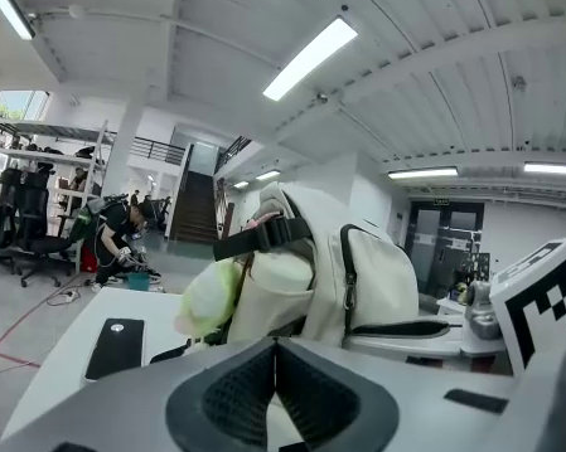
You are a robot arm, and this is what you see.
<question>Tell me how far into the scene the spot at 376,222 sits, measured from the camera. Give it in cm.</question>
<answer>374.0 centimetres.</answer>
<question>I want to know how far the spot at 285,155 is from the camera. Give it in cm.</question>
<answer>406.8 centimetres.</answer>
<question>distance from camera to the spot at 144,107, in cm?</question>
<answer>225.4 centimetres.</answer>
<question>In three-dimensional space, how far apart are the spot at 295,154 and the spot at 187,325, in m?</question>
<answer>3.930 metres.</answer>
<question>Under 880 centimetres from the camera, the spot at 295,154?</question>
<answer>Yes.</answer>
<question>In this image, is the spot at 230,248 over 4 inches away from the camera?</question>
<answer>Yes.</answer>
